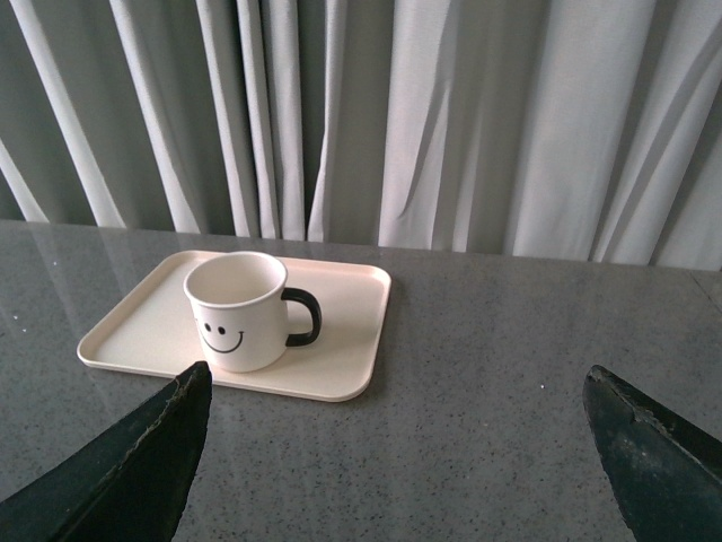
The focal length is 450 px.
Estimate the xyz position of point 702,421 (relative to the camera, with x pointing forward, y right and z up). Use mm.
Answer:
(386, 295, -126)

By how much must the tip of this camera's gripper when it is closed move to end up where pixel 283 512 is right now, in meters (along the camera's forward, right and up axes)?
(0.219, -0.063, -0.146)

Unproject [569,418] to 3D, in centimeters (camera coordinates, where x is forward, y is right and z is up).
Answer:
(39.1, 18.2, -12.4)

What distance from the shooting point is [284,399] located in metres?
0.410

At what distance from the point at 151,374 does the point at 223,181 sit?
0.339 meters

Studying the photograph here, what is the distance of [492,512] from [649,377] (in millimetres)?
228

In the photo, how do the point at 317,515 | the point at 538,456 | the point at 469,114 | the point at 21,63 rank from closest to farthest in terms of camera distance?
1. the point at 317,515
2. the point at 538,456
3. the point at 469,114
4. the point at 21,63

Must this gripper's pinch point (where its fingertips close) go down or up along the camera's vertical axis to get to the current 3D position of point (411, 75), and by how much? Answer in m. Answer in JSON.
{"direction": "up", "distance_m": 0.245}

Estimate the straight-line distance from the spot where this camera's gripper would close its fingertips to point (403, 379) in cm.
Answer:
34.0

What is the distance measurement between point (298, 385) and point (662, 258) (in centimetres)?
51.5

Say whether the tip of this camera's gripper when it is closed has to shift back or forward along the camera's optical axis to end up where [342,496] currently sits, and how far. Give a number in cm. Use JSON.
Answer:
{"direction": "forward", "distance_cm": 22.9}

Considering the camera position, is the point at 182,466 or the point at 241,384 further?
the point at 241,384

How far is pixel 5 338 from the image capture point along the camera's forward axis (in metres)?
0.486

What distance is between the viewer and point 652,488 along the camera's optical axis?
0.079 m

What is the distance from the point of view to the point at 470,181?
1.884 feet

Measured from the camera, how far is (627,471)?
85 millimetres

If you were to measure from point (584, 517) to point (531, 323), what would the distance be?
0.743ft

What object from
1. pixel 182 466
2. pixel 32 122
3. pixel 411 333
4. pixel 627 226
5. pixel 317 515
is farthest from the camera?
pixel 32 122

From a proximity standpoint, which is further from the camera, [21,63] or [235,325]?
[21,63]

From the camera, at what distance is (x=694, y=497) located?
0.233 feet

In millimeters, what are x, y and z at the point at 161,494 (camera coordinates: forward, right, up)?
(79, -35, -38)

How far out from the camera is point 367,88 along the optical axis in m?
0.550

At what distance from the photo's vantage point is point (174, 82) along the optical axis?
1.926 feet

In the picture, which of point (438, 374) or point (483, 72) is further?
point (483, 72)

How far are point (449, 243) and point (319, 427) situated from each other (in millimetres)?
352

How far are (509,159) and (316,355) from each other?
351mm

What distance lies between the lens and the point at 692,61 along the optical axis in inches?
17.30
